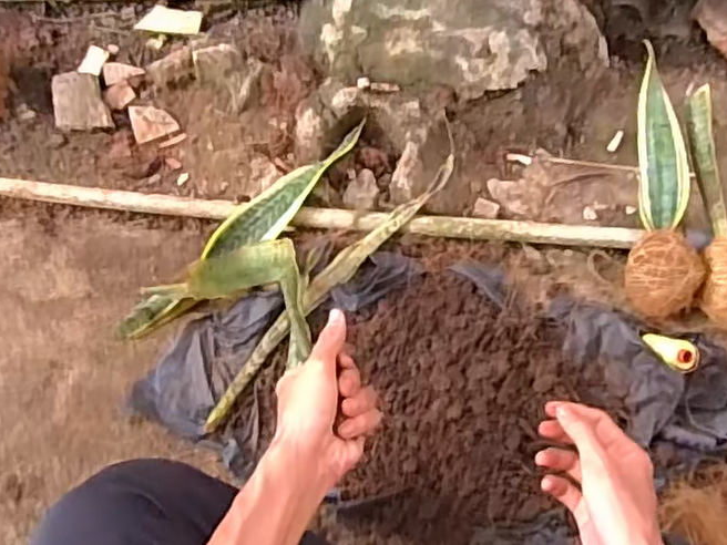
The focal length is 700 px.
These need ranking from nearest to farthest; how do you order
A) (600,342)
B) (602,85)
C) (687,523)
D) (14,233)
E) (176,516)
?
(176,516) < (687,523) < (600,342) < (14,233) < (602,85)

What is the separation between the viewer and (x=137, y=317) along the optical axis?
72.9cm

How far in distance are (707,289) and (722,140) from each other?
0.224 metres

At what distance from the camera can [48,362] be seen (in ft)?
2.370

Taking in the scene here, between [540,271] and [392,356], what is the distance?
18.7cm

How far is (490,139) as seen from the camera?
809 mm

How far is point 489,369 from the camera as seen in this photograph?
0.685 meters

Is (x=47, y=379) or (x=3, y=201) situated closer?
(x=47, y=379)

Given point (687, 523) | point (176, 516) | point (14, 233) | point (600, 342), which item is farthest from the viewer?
point (14, 233)

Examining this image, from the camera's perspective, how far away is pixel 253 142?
79.0 centimetres

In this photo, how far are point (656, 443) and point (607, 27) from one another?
0.543m

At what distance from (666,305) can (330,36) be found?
470mm

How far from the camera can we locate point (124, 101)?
0.839m

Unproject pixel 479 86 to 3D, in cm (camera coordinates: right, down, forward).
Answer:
(13.0, -20.8, 79.3)

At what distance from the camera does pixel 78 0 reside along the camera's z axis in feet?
2.923

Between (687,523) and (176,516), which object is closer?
(176,516)

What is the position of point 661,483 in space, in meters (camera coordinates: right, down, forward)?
(0.269, 0.191, 0.645)

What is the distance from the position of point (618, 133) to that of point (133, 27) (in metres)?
0.612

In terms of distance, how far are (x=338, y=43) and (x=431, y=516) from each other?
20.66 inches

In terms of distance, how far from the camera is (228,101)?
821 millimetres

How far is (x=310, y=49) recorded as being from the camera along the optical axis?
0.836 metres

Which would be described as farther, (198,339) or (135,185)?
(135,185)

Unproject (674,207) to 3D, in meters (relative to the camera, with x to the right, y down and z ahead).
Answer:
(0.321, -0.067, 0.738)
